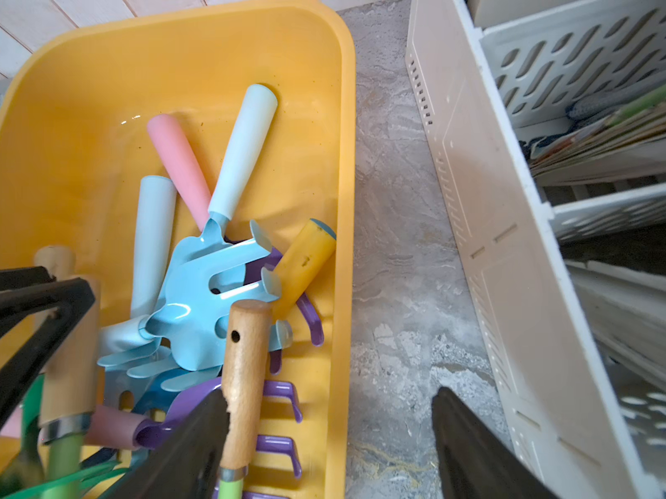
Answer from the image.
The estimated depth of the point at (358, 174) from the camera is 8.5 inches.
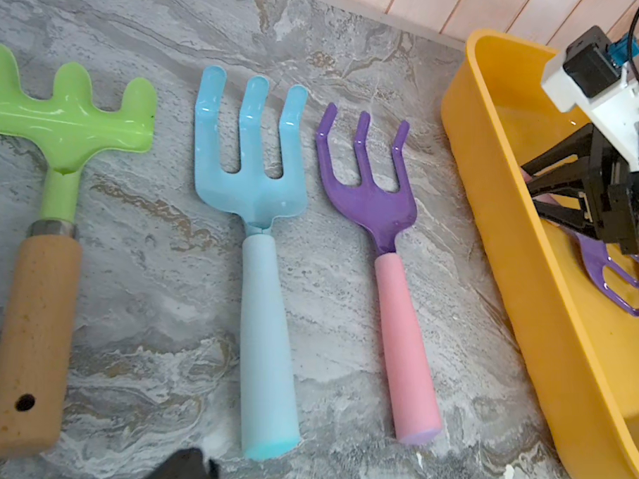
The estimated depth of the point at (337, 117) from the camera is 14.1 inches.
